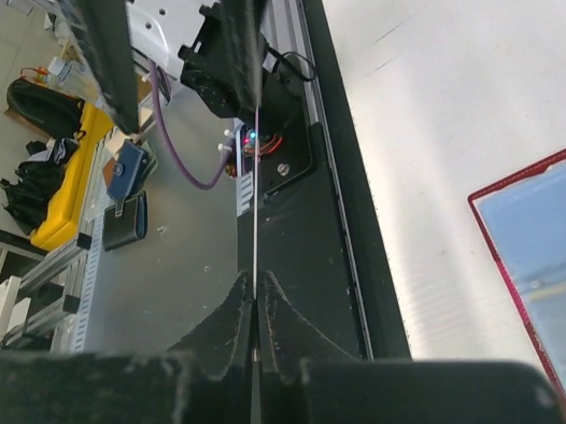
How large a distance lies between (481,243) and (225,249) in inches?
10.96

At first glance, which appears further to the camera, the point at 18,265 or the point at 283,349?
the point at 18,265

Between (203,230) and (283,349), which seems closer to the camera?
(283,349)

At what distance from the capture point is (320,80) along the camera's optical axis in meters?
0.515

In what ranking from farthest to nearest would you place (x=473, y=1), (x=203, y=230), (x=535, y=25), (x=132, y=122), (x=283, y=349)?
(x=203, y=230) → (x=473, y=1) → (x=535, y=25) → (x=132, y=122) → (x=283, y=349)

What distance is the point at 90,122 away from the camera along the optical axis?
2590 millimetres

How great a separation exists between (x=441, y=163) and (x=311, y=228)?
132mm

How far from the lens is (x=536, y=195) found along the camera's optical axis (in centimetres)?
29.1

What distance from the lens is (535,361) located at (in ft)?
0.834

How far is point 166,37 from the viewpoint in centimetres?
38.7

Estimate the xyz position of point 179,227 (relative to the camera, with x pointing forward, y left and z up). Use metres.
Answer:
(0.576, 0.144, -0.022)

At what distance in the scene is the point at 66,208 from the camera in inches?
86.10

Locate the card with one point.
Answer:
(256, 237)

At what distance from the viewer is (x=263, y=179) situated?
19.12 inches

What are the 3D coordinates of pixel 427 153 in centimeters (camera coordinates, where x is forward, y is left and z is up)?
(36.8, -12.3, 5.0)

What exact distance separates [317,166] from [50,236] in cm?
225.1

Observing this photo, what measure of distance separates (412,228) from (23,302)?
0.846 metres

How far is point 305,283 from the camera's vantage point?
39.0 centimetres
